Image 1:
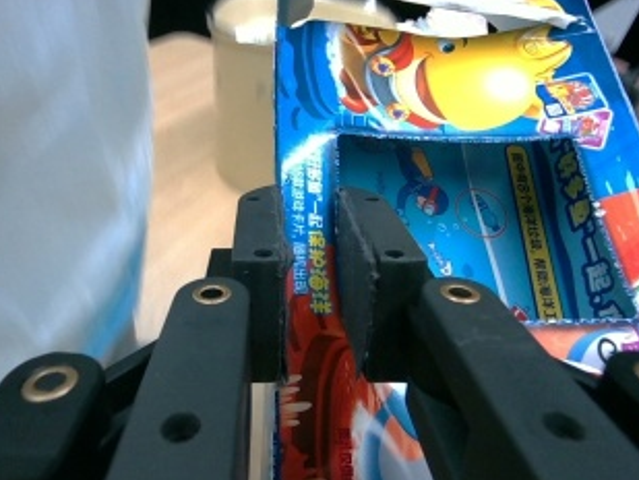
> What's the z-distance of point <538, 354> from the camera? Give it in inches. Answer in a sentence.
Point <538, 354> sits about 2.5in away.
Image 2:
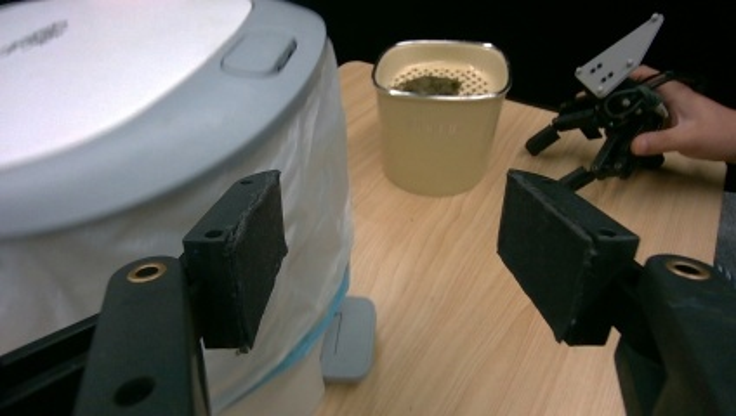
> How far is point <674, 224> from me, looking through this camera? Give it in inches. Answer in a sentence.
I'd estimate 15.7in.
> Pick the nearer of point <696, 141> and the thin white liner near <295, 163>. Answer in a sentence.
The thin white liner near <295, 163> is closer.
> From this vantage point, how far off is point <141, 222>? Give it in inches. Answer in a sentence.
It's roughly 3.9in from the lens.
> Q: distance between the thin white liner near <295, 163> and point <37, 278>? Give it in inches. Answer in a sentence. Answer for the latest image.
The distance is about 3.1in.
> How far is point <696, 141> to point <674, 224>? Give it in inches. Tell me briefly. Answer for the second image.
~3.5in
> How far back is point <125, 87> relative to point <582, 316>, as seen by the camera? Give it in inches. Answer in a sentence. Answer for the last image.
It's 1.9in deeper.
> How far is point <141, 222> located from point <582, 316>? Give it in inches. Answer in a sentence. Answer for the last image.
They're about 4.3in apart.
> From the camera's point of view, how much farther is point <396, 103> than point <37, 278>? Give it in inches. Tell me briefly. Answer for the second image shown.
11.0in behind.
